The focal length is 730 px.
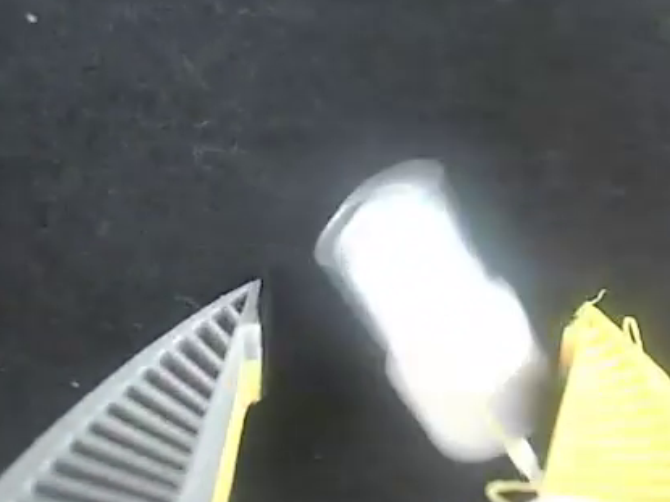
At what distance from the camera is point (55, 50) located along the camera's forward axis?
111mm

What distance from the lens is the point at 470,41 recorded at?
0.110m

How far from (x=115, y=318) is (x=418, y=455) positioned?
65 millimetres

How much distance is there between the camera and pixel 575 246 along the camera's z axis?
0.414ft

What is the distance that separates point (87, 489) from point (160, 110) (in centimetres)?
5.7

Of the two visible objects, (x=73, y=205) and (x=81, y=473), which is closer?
(x=81, y=473)

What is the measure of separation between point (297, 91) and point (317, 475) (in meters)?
0.081

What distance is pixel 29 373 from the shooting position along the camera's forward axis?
0.142 meters

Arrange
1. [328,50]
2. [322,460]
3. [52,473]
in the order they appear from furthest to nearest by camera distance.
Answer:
[322,460]
[328,50]
[52,473]

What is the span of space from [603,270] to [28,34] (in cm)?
10.2

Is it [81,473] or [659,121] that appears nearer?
[81,473]

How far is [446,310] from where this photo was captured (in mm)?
113

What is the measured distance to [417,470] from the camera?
5.99 inches

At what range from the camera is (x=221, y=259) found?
0.129 m

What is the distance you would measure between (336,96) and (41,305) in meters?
0.067

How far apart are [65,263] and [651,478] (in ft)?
0.321

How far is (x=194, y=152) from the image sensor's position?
0.119m

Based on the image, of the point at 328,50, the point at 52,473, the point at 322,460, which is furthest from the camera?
the point at 322,460

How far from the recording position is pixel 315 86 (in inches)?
4.46

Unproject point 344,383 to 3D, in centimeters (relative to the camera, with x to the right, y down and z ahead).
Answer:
(0.2, 2.5, 14.2)

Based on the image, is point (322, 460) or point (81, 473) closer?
point (81, 473)

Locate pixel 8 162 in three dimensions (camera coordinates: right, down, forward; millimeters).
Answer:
(-54, -15, 122)

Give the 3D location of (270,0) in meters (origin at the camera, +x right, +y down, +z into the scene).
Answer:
(-0.010, -0.037, 0.107)
